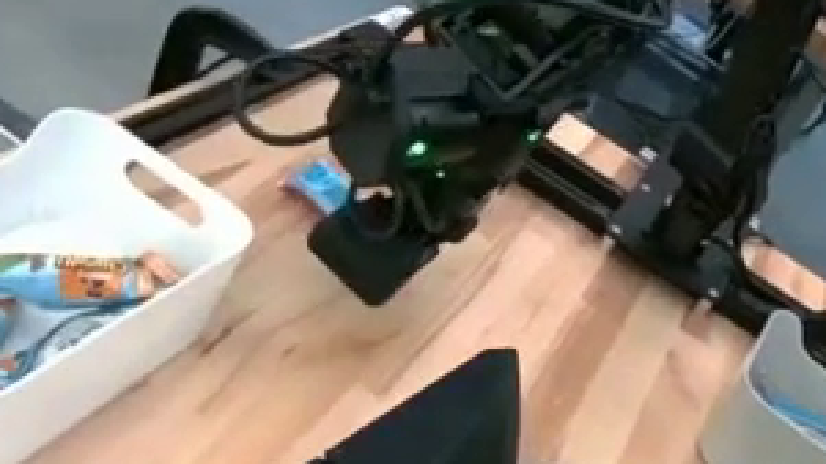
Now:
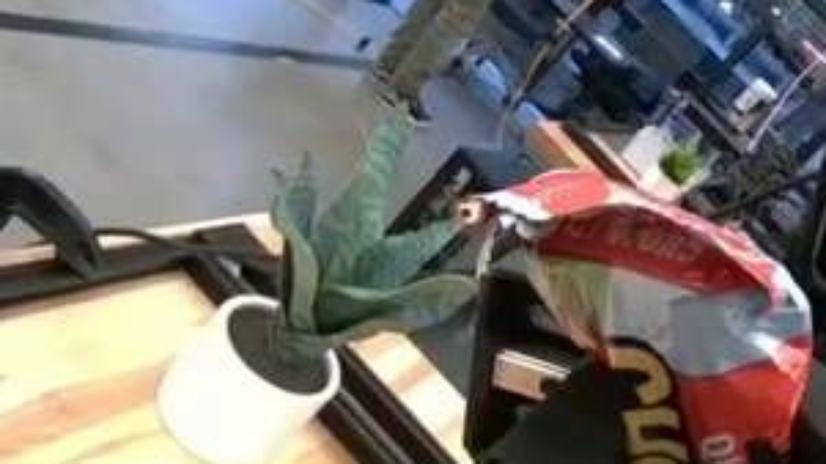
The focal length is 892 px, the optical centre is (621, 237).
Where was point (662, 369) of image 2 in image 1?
moved
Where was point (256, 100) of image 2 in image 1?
out of view
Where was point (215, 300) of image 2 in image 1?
hidden
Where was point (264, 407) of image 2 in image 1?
hidden
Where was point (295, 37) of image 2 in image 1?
out of view
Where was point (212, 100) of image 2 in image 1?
out of view
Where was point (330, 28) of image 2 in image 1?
out of view
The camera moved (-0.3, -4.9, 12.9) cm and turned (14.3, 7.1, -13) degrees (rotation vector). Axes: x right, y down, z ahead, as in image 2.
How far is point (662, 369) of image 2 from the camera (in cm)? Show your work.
In image 1: it moved, so can't triangulate
Depth by eye ≈ 8.6 cm
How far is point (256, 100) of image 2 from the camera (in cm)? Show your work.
In image 1: out of view, so can't triangulate
Depth by eye ≈ 320.9 cm
